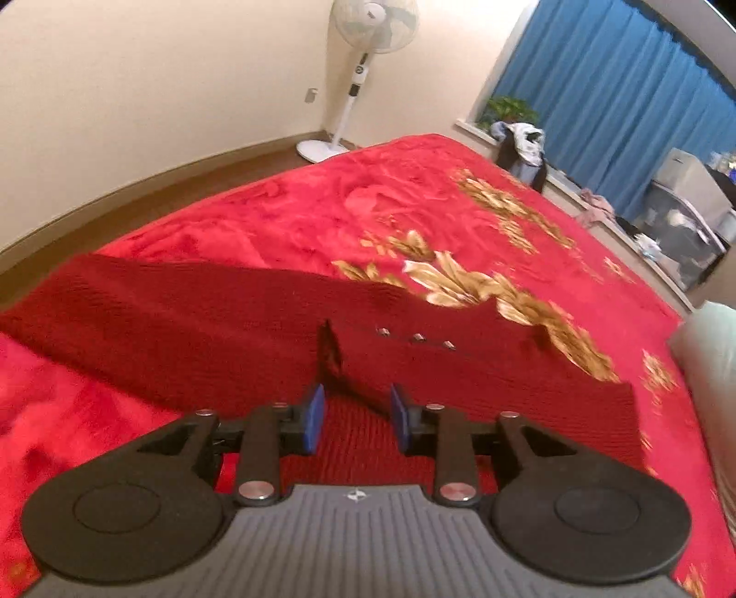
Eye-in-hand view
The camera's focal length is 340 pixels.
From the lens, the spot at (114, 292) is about 23.2 cm away.
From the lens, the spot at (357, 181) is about 58.4 cm away.
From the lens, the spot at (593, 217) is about 152.1 cm away.
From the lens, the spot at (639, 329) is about 71.9 cm away.
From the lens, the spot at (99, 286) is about 22.8 cm away.
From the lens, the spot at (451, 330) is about 35.2 cm away.
